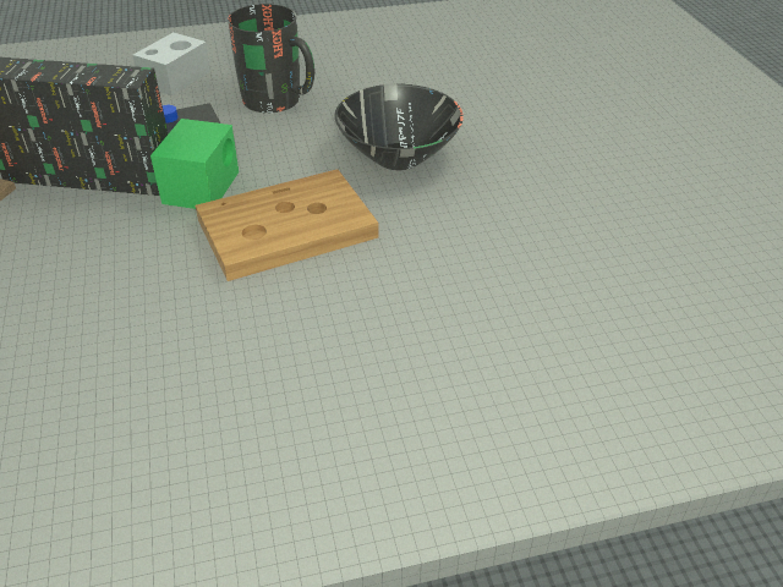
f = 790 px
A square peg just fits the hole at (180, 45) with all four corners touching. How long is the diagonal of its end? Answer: around 26 mm
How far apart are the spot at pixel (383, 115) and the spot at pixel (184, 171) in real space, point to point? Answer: around 236 mm
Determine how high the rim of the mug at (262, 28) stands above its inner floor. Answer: around 93 mm
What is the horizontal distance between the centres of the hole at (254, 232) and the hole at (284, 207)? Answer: around 46 mm
